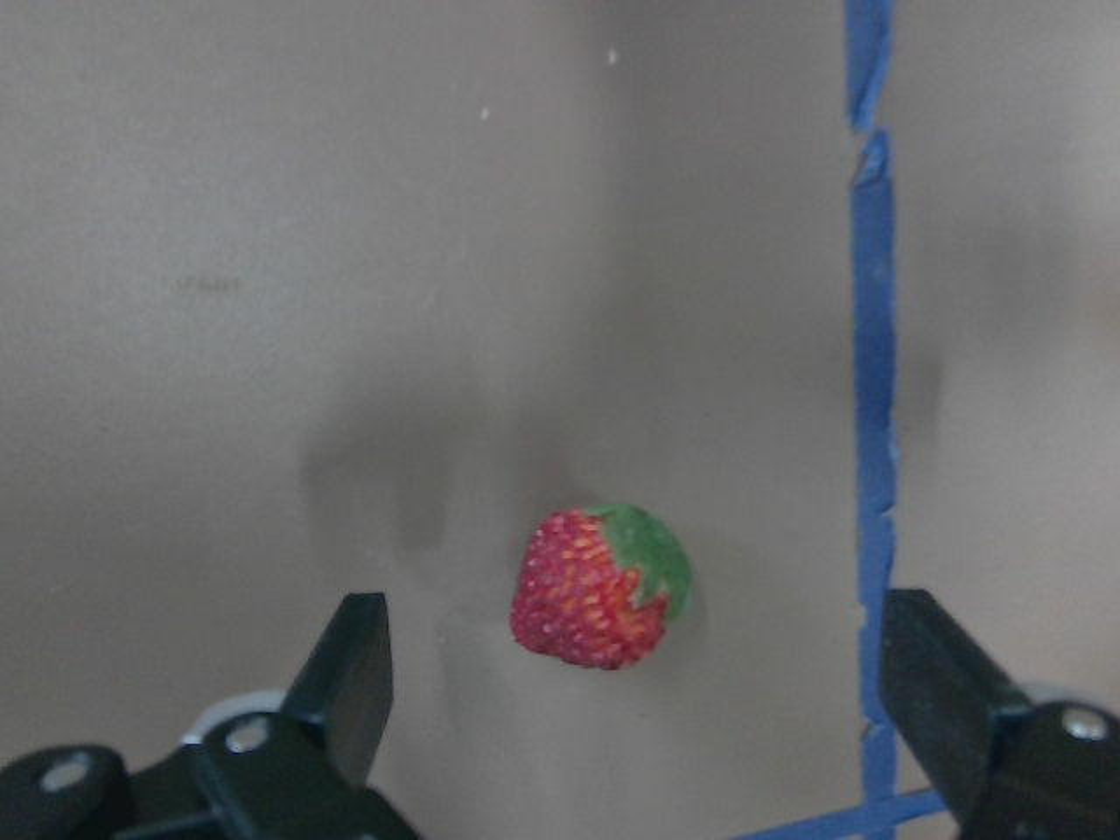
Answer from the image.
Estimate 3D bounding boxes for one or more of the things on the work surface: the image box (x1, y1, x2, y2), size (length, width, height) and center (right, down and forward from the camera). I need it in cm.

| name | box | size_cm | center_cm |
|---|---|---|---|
| red strawberry | [511, 504, 691, 670] | [3.4, 2.7, 2.6] | [0.7, 3.0, 16.4] |

